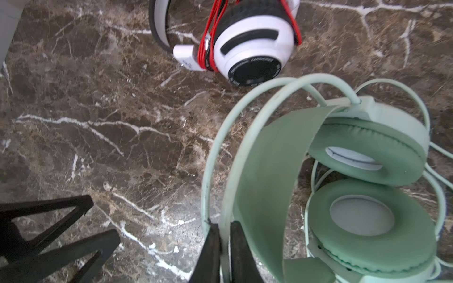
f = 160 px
### To drag the mint headphones located at <364, 129> toward the middle of the image, which side of it do you hold, right or left?
left

### Would swinging the camera right bring the mint headphones located at <364, 129> closer to the middle of the image?
yes

